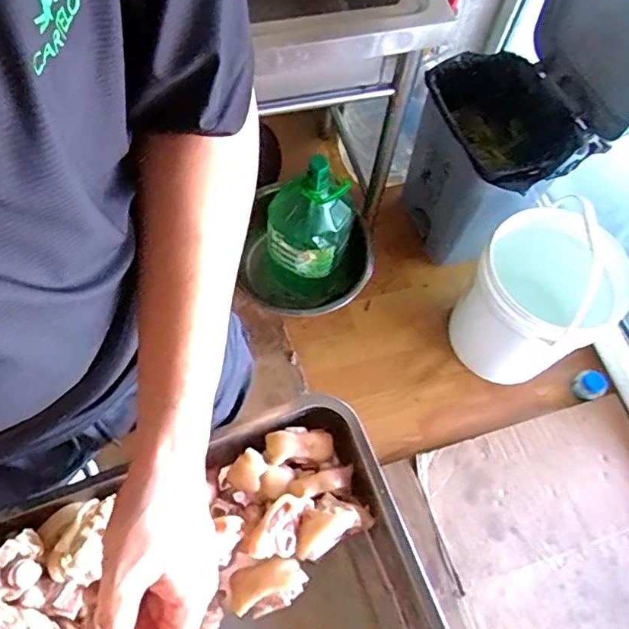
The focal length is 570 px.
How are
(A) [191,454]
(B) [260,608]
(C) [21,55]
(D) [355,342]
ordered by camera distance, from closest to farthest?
(C) [21,55]
(A) [191,454]
(B) [260,608]
(D) [355,342]

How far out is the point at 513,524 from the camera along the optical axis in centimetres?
141.7

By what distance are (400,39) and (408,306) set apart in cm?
78.5

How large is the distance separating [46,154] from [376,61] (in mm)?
1007

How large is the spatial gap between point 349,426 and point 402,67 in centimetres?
81.6

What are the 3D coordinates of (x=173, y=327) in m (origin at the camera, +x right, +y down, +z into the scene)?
(-0.090, 0.007, 0.362)

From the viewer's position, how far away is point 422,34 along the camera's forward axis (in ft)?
3.338

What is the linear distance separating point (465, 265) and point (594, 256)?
1.312 feet

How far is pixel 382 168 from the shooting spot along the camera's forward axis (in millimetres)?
1450

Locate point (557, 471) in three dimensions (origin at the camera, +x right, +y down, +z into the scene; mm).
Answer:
(575, 366, 1462)

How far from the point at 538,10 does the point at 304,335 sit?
1022 millimetres

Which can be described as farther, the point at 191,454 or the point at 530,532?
the point at 530,532

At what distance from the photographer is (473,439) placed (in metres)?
1.473

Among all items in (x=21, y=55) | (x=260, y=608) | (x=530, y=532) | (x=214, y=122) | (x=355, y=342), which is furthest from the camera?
(x=355, y=342)

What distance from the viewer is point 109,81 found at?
0.872 feet

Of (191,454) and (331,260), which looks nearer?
(191,454)

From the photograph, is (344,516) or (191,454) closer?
(191,454)

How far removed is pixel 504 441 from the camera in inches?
58.09

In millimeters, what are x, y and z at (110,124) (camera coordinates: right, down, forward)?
(-110, -102, 292)

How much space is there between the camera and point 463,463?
1.463m

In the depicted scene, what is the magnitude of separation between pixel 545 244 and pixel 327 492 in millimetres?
1095

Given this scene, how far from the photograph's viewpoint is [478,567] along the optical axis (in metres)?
1.364

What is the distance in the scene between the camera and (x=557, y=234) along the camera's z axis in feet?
4.570
